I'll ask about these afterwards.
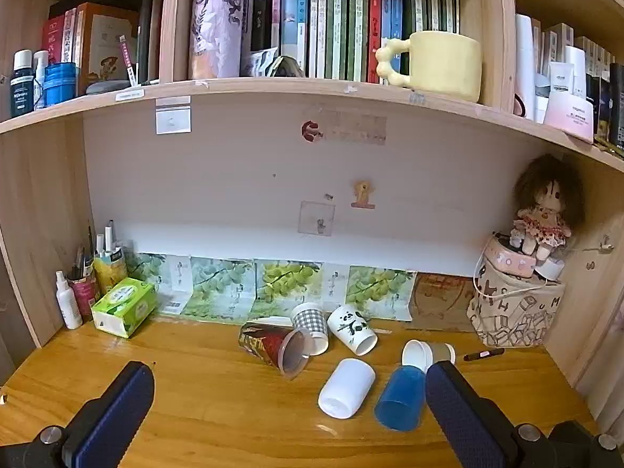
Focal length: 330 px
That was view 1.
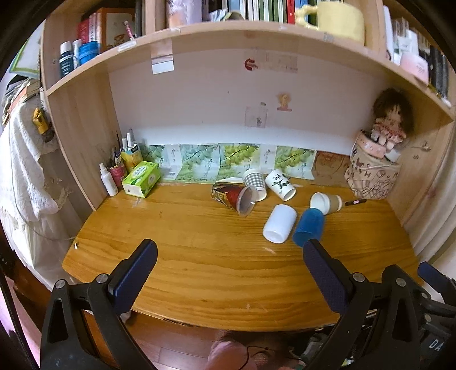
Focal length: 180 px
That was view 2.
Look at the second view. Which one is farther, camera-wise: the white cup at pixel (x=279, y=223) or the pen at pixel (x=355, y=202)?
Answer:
The pen is the more distant one.
